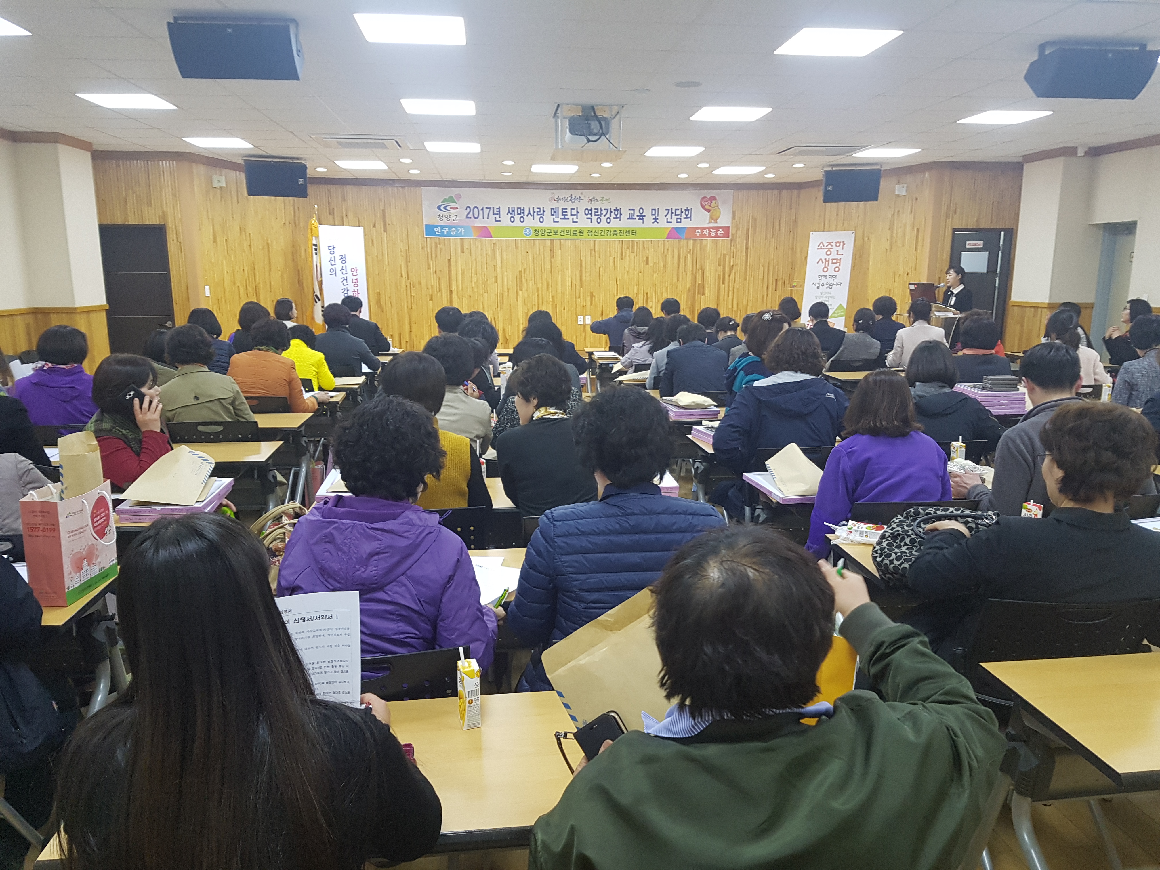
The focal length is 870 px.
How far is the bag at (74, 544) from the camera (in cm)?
236.5
